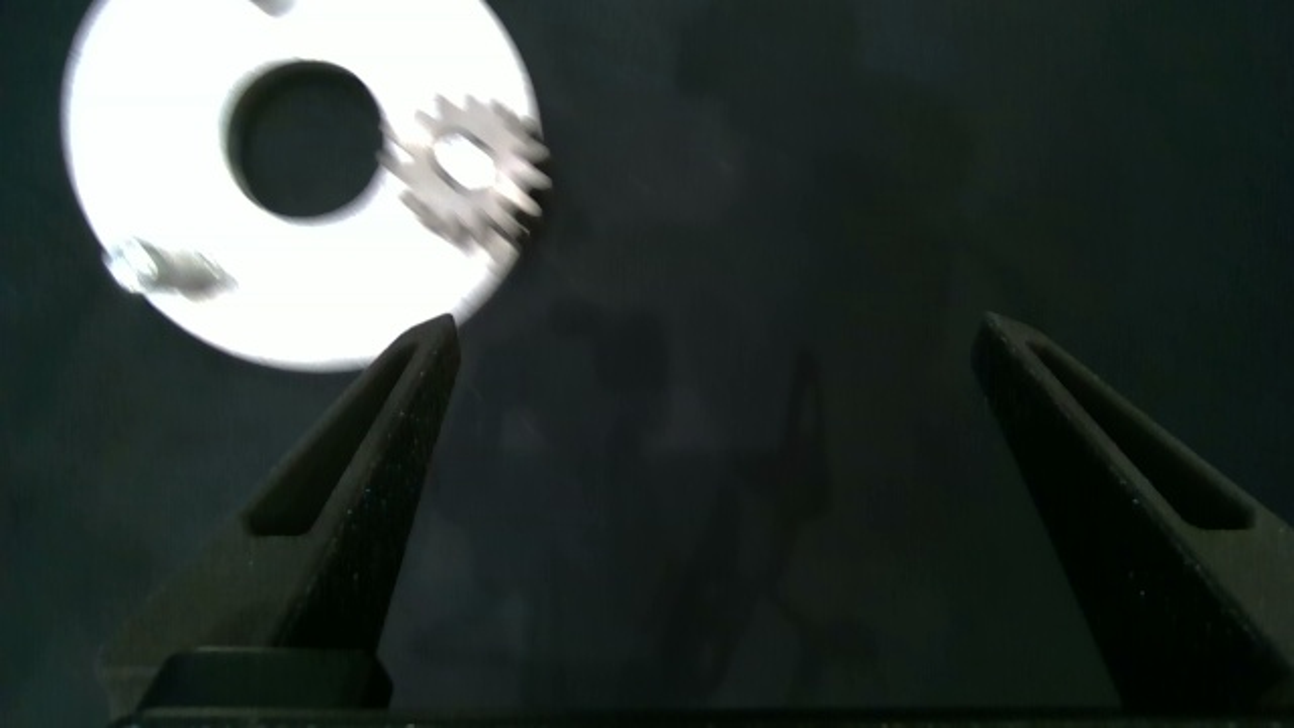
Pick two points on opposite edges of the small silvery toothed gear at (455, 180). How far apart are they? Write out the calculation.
True size ≈ 4.1 cm
Endpoints: (408, 206), (536, 136)
Size in the image = √((536 − 408)² + (206 − 136)²) = 146 px
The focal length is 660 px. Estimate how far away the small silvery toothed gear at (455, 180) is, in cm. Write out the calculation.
Distance = focal length × true size ÷ size in the image = 660 × 4.1 ÷ 146 = 18.5 cm
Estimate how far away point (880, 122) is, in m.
0.22
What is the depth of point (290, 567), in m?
0.07
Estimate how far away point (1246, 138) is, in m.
0.23
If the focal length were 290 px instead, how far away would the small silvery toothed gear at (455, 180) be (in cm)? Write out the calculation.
Distance = focal length × true size ÷ size in the image = 290 × 4.1 ÷ 146 = 8.1 cm
